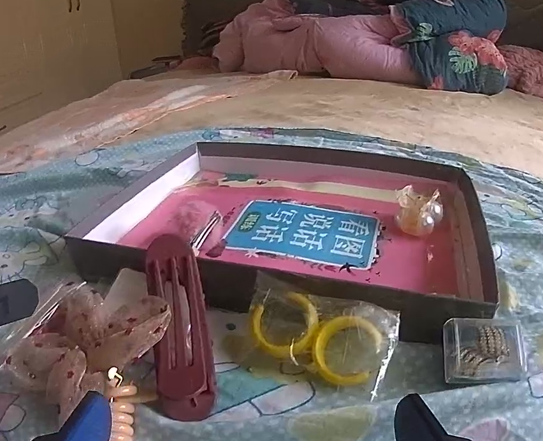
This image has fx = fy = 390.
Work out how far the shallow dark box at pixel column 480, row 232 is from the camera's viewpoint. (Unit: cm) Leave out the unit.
26.6

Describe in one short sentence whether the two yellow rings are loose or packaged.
The yellow rings are packaged in a clear plastic bag.

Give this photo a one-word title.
Accessories

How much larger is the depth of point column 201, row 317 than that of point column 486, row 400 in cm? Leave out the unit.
5.5

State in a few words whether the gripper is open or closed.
It is open

